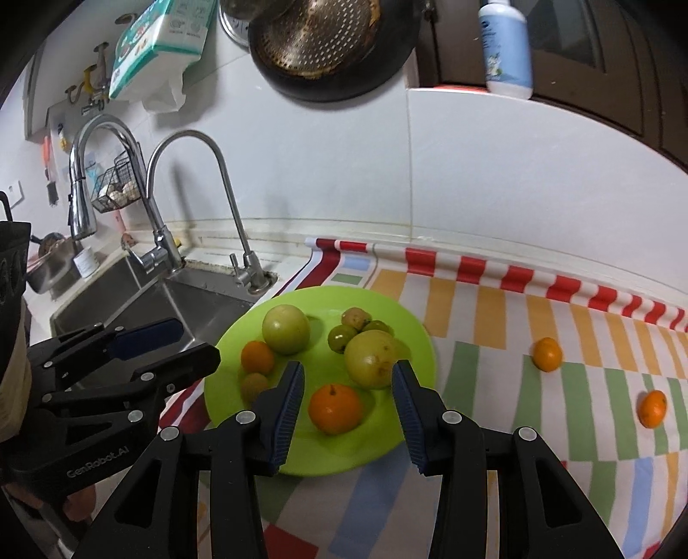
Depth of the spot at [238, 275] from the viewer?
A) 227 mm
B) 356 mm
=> B) 356 mm
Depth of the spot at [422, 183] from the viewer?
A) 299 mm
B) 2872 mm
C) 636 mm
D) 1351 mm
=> A) 299 mm
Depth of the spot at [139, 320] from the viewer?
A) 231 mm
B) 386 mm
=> B) 386 mm
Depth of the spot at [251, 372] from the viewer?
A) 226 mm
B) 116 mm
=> A) 226 mm
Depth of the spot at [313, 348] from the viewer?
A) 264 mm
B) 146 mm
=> A) 264 mm
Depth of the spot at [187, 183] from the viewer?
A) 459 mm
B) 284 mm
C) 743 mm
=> A) 459 mm
